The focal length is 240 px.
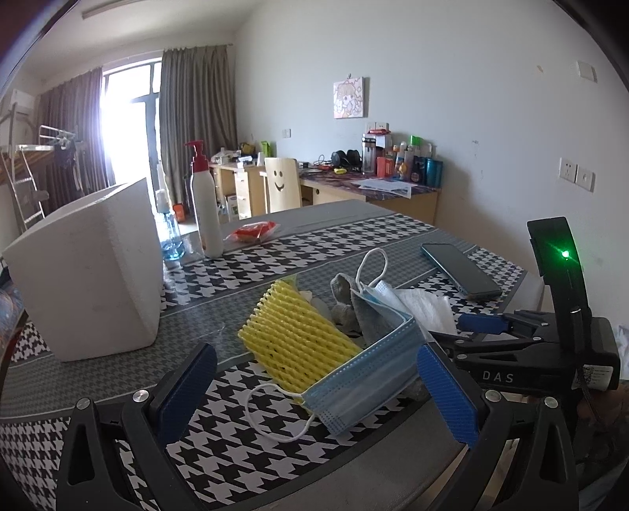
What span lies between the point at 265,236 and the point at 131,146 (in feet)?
12.329

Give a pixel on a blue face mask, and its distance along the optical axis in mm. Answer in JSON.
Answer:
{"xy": [364, 387], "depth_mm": 147}

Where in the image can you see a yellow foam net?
(293, 338)

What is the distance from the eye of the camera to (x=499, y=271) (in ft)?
1.150

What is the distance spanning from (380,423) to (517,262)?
113.8cm

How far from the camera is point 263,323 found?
21.1 centimetres

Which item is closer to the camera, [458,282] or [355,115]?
[458,282]

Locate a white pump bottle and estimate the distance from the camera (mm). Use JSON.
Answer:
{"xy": [205, 212], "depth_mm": 346}

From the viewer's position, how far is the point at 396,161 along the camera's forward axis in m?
1.143

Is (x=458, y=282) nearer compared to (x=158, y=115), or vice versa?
(x=458, y=282)

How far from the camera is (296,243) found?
42.8 cm

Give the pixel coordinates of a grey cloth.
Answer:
(348, 303)

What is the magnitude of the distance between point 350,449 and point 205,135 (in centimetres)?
392.7

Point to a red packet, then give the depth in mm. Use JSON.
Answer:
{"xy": [254, 232], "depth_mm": 427}

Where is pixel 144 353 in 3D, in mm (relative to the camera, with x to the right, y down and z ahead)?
(-184, 86, 200)

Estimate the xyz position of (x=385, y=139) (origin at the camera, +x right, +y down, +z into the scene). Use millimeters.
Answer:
(388, -758, 1183)

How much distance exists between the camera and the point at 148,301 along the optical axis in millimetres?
216

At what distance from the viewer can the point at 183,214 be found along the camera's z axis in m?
2.930

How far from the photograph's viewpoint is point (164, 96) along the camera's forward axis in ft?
7.380

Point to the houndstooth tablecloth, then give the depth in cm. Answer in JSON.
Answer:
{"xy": [236, 436], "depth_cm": 14.2}

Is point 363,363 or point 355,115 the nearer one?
point 363,363

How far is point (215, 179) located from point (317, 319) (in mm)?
2978

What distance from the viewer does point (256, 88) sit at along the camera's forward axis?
7.464 ft
